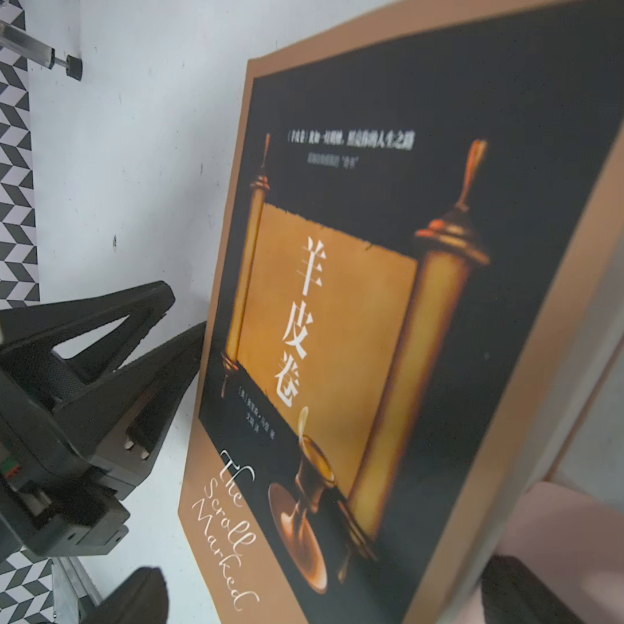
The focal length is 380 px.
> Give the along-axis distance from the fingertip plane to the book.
1.8 centimetres.
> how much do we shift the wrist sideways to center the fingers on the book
3.7 centimetres right.
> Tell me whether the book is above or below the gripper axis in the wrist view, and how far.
8.6 centimetres up.
